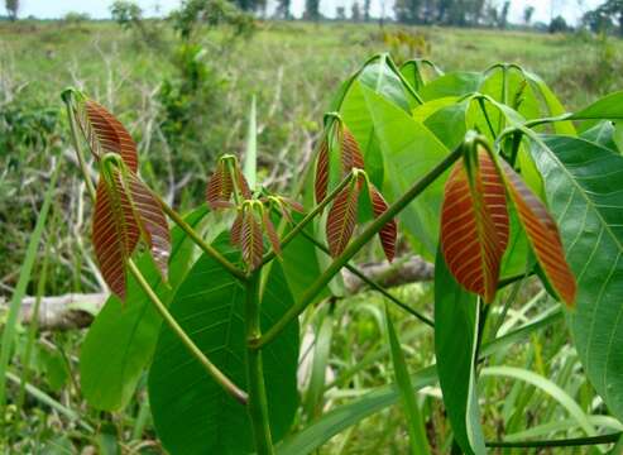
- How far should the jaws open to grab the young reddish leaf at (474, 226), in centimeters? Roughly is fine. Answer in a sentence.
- From the image, the width of the young reddish leaf at (474, 226) is estimated at 3 centimeters.
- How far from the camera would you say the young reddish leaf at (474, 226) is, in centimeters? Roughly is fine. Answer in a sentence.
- Along the camera's viewing axis, the young reddish leaf at (474, 226) is 49 centimeters out.
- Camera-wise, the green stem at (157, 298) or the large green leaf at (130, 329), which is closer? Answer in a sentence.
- The green stem at (157, 298) and the large green leaf at (130, 329) differ in depth, and the closer of them is the green stem.
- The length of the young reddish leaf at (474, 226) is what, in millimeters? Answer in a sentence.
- The estimate for the length of the young reddish leaf at (474, 226) is 70 millimeters.
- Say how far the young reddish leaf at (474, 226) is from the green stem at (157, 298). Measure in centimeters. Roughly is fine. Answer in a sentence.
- Measured in 3D, the distance from the young reddish leaf at (474, 226) to the green stem at (157, 298) is 22 centimeters.
